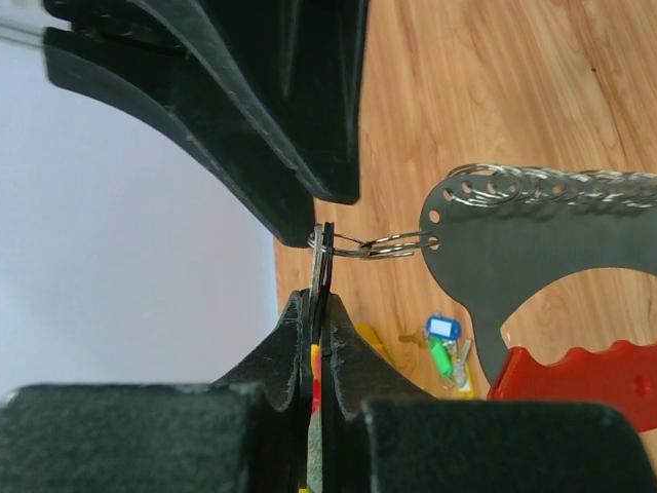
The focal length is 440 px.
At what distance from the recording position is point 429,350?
1.659 feet

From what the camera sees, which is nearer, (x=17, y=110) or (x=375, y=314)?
(x=375, y=314)

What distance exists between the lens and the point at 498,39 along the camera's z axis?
0.460 metres

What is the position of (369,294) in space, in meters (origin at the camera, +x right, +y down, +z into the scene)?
(0.056, 0.066, 0.612)

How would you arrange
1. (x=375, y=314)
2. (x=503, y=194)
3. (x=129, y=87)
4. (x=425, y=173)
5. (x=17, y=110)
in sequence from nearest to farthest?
1. (x=503, y=194)
2. (x=129, y=87)
3. (x=425, y=173)
4. (x=375, y=314)
5. (x=17, y=110)

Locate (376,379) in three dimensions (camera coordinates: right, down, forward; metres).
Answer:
(0.009, 0.024, 0.079)

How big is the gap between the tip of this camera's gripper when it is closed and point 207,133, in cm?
7.4

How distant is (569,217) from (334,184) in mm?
77

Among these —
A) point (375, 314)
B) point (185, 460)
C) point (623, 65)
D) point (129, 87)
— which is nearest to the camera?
point (185, 460)

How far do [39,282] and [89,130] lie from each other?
297mm

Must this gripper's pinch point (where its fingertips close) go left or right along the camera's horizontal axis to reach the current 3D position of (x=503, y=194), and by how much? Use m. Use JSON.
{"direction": "right", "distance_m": 0.057}

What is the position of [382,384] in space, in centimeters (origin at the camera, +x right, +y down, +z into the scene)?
(0.9, 2.4, 7.7)

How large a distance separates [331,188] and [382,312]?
1.530 feet

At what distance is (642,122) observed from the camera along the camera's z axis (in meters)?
0.338

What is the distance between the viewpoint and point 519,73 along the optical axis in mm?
434

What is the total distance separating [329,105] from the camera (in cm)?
14.0

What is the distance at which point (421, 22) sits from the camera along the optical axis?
0.564m

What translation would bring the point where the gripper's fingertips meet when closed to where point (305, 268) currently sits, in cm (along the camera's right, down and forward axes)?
(-3.7, 2.0, 62.5)

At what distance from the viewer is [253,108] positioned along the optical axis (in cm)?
13.2

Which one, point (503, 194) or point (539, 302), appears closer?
point (503, 194)

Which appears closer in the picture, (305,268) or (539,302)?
(539,302)

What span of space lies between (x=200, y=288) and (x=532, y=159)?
60.8 cm

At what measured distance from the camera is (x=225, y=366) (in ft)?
2.605

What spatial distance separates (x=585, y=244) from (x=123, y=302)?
0.742 metres

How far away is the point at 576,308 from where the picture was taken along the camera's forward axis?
368mm

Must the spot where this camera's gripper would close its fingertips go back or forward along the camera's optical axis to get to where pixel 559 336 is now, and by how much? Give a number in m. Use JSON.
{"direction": "forward", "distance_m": 0.228}

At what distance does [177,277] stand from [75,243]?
0.575 ft
